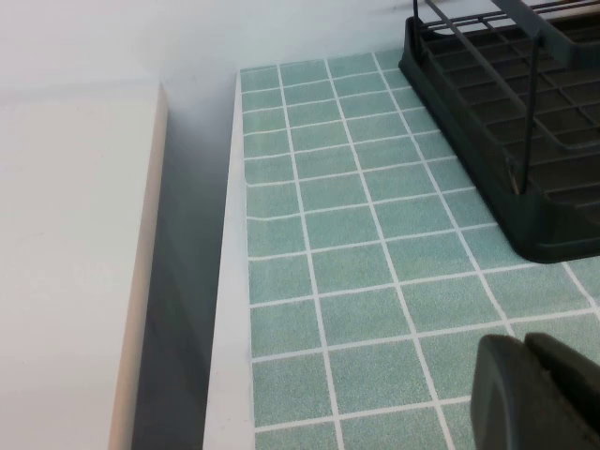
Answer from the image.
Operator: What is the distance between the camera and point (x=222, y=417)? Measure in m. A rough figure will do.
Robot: It's about 0.29m away.
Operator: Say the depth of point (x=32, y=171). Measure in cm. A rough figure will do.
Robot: Close to 51cm.
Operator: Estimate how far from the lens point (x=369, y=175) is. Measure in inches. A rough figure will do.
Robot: Roughly 17in from the viewpoint.
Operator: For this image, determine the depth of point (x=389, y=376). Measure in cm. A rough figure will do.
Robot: Roughly 29cm.
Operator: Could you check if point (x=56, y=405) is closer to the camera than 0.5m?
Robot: Yes.
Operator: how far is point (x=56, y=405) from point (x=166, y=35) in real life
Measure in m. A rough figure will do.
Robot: About 0.40m.
